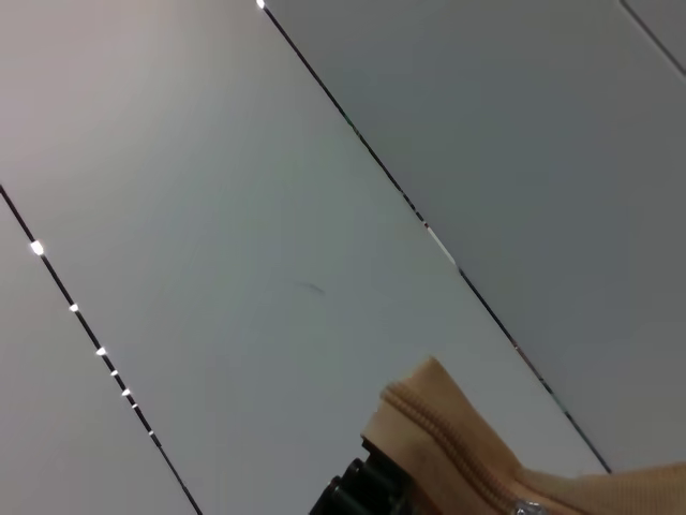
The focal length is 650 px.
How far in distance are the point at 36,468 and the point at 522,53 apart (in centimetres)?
62.3

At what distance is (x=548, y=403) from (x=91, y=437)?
1.716 ft

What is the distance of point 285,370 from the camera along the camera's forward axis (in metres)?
0.745

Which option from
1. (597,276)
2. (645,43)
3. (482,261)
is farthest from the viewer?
(482,261)

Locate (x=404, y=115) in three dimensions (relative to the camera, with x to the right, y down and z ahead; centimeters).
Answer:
(6.3, -16.5, 74.8)

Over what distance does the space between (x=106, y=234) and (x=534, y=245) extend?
47.8cm

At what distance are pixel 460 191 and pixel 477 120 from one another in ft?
0.329

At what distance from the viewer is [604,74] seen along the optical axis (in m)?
0.524

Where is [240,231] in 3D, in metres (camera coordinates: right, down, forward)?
(-0.132, -0.033, 0.779)

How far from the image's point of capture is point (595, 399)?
742 millimetres

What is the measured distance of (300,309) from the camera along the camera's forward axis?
0.768 m

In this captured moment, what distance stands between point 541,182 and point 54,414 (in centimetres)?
55.3

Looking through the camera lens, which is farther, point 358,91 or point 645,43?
point 358,91

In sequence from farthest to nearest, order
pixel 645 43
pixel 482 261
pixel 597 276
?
pixel 482 261
pixel 597 276
pixel 645 43

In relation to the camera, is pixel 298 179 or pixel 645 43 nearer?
pixel 645 43

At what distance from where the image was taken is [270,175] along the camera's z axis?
0.806 meters

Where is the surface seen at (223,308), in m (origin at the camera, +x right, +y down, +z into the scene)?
(-0.147, 0.057, 0.751)

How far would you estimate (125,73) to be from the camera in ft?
2.642

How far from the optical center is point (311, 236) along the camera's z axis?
0.795 meters

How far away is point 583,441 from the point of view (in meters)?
0.788

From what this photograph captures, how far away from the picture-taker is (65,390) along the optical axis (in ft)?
2.280

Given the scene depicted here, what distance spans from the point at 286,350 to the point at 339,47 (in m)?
0.363
